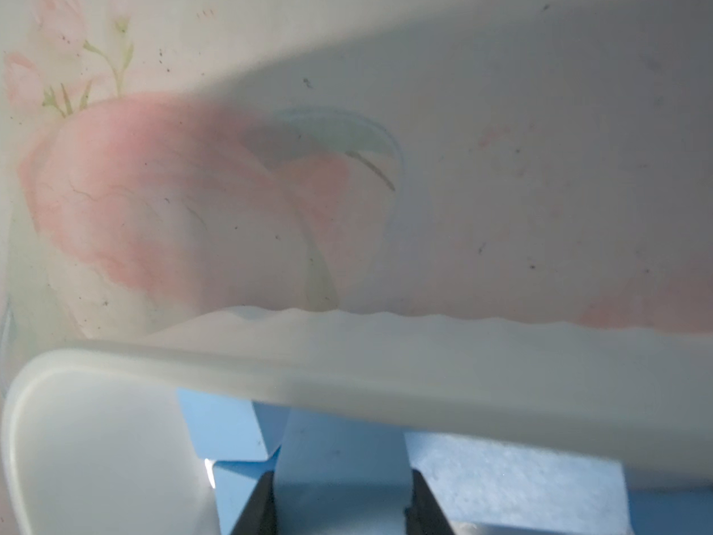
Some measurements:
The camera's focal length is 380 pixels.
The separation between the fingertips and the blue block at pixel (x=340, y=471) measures 17 millimetres.
